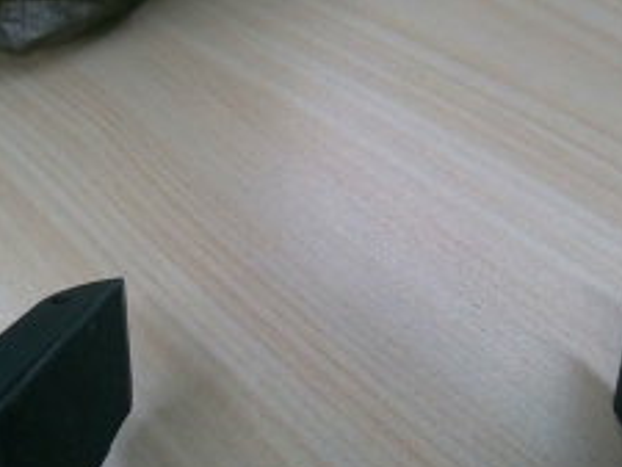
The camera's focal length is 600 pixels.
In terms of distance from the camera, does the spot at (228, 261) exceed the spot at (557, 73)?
no

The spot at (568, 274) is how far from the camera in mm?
Close to 115 millimetres.

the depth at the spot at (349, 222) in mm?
It's 124 millimetres away.

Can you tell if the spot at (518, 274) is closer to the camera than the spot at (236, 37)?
yes

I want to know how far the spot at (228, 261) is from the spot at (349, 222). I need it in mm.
The distance is about 26 millimetres.

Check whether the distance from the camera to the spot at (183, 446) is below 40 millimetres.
no

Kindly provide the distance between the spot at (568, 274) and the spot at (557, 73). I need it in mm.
approx 54 millimetres

